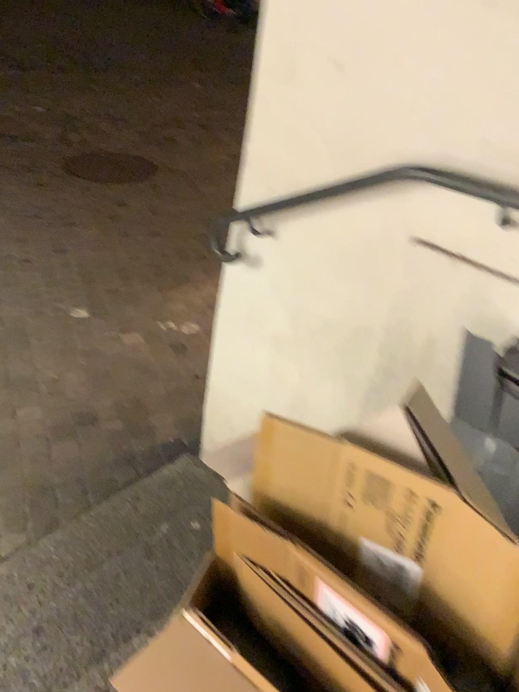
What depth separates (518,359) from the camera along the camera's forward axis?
1377 millimetres

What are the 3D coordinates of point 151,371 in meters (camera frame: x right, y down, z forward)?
(-0.48, 0.11, 3.02)

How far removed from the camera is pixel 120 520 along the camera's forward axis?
2.14m

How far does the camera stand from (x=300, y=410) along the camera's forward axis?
195 cm

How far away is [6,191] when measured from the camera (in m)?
4.83

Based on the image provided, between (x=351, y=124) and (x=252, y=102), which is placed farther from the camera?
(x=252, y=102)

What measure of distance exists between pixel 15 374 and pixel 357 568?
2266mm

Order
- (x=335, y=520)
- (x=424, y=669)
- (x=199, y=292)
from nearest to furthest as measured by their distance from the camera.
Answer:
1. (x=424, y=669)
2. (x=335, y=520)
3. (x=199, y=292)

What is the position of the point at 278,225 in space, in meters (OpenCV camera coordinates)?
(0.05, -0.32, 1.80)

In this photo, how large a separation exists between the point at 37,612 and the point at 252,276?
1.05 meters

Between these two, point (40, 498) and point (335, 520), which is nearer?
point (335, 520)

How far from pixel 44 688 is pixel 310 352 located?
3.34 ft

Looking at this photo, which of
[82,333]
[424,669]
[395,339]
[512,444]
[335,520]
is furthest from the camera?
[82,333]

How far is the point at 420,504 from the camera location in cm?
89

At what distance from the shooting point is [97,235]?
4.27 m

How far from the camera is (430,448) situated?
39.4 inches

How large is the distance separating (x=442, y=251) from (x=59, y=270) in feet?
9.08

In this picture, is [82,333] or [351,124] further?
[82,333]

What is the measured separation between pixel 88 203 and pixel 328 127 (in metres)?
3.49

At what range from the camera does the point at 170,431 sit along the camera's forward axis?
267cm

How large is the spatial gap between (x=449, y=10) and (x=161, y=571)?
153 cm

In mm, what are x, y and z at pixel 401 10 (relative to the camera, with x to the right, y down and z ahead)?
(297, -700, 1381)

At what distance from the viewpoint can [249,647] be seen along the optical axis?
1048 millimetres
